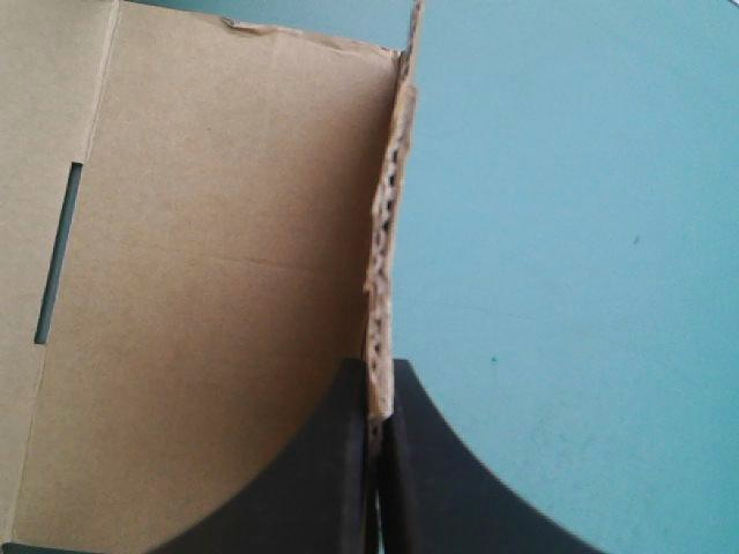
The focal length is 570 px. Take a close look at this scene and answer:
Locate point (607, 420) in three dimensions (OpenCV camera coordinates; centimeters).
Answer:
(10.0, 7.1, 24.0)

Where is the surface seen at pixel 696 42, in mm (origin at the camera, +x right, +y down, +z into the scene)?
(158, -100, 276)

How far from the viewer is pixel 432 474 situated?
7.7cm

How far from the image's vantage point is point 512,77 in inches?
9.67

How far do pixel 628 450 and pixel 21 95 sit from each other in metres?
0.268

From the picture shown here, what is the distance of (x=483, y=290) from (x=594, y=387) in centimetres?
6.4

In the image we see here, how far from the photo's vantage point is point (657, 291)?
254 millimetres

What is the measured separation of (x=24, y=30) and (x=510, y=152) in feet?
0.609

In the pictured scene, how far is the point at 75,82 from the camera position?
197mm

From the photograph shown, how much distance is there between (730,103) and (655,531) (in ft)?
0.657

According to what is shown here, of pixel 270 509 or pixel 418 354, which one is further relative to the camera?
pixel 418 354

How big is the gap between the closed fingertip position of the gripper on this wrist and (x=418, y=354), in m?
0.100

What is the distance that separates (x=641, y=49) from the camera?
0.266 meters

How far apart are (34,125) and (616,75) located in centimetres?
23.7

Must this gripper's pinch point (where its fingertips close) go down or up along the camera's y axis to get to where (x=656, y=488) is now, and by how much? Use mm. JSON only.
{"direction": "down", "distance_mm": 69}

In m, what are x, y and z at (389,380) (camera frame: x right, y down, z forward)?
(0.004, 0.024, 0.103)

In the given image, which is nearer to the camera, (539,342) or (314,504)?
(314,504)

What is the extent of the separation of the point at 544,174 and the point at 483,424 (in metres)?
0.107

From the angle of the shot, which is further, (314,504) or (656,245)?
(656,245)

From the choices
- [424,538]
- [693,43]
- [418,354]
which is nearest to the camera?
[424,538]

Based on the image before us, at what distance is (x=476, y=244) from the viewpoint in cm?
23.2

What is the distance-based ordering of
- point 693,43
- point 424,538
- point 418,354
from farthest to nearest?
point 693,43 → point 418,354 → point 424,538

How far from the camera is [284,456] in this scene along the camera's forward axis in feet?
0.267

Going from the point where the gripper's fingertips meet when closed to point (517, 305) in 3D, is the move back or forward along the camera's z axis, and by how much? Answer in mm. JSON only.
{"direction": "forward", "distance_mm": 112}

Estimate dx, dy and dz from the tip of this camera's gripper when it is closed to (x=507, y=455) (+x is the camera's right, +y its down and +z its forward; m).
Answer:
(0.054, 0.049, 0.104)

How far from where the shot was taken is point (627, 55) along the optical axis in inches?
10.38

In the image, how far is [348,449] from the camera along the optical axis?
0.274 ft
